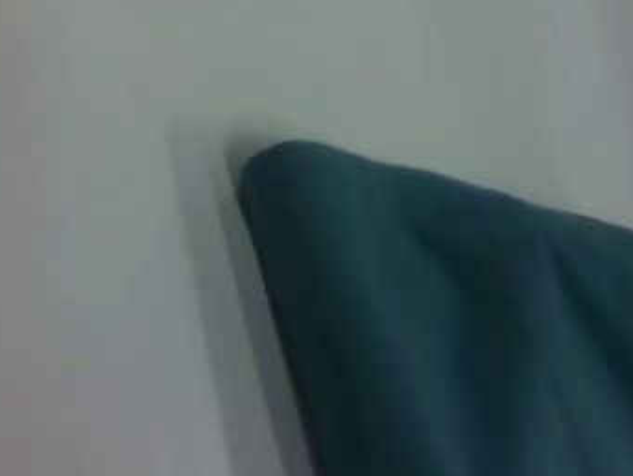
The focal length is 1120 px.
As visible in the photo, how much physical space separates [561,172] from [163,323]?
0.272 metres

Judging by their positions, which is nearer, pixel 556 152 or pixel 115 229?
pixel 115 229

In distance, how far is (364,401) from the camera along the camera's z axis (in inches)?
12.19

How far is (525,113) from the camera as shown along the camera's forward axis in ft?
1.596

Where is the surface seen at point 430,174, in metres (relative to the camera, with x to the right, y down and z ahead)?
(0.039, -0.022, 0.387)

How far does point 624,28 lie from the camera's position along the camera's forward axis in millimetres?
626

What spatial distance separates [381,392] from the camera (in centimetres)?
31.2

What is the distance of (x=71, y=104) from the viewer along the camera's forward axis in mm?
271

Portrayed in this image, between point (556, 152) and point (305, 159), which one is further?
point (556, 152)

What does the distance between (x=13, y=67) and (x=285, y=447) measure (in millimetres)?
121

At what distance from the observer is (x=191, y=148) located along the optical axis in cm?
30.2

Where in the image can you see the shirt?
(545, 414)

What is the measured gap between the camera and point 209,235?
29.9 cm

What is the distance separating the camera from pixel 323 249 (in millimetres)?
314

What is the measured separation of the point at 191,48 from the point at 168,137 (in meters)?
0.032

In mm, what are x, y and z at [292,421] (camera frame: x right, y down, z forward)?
(-7, 49, 306)

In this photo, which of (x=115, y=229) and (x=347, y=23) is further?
(x=347, y=23)

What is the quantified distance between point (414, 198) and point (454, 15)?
122 millimetres
